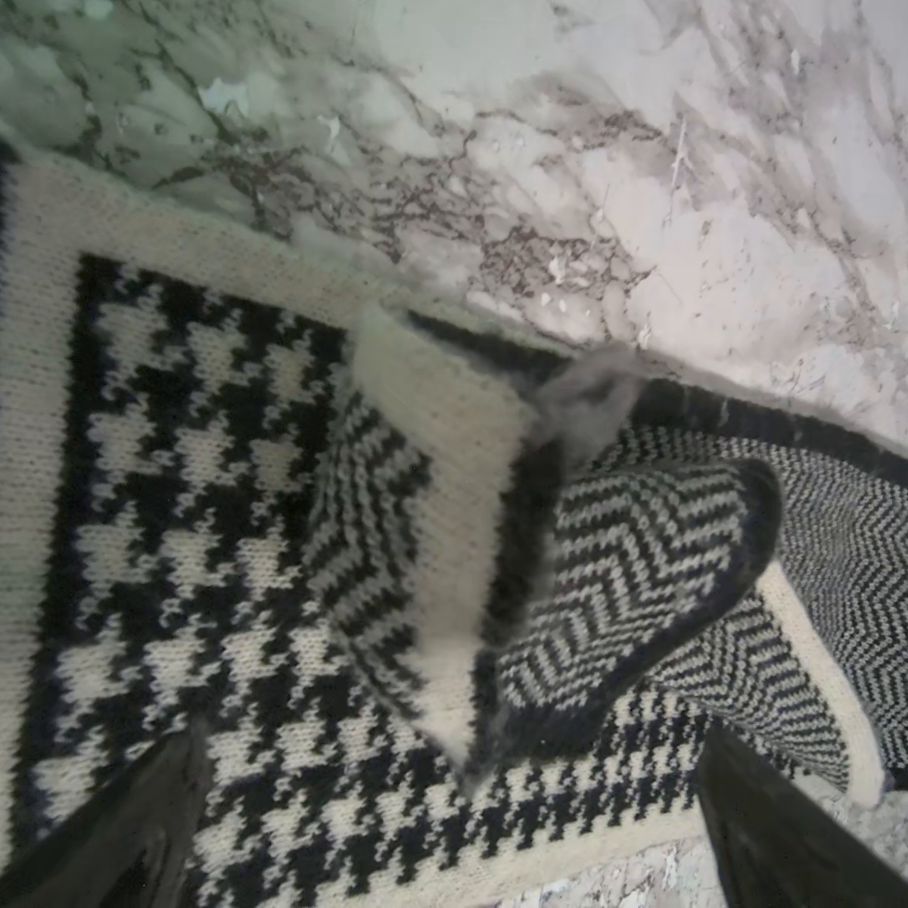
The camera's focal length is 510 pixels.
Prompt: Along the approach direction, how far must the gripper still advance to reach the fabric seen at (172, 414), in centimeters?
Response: About 5.8 centimeters

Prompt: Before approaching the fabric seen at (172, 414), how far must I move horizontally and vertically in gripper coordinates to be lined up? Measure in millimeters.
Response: 68 millimeters to the left / 40 millimeters up

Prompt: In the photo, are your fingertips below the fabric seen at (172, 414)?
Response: Yes

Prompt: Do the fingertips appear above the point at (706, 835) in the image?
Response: Yes

